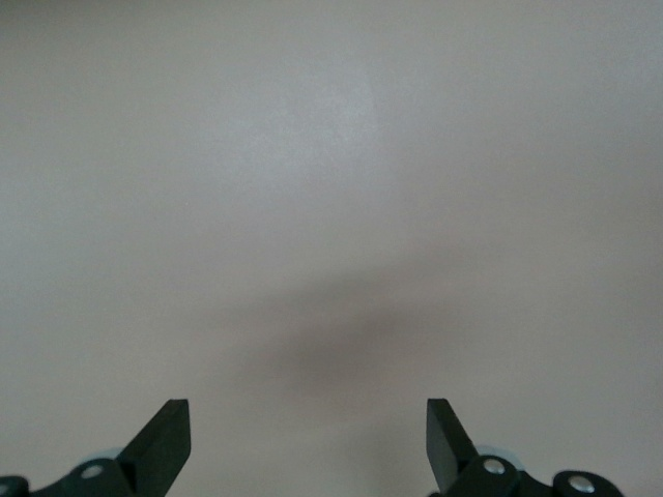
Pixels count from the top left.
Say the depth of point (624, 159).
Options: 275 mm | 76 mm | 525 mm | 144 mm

525 mm

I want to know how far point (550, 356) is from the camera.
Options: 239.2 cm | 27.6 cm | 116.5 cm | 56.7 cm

56.7 cm

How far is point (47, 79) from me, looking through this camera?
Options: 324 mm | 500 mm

500 mm

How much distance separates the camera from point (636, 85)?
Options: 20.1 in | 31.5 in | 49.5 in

20.1 in

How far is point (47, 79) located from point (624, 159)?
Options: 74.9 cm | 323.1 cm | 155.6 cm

74.9 cm

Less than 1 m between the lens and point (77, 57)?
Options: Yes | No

Yes

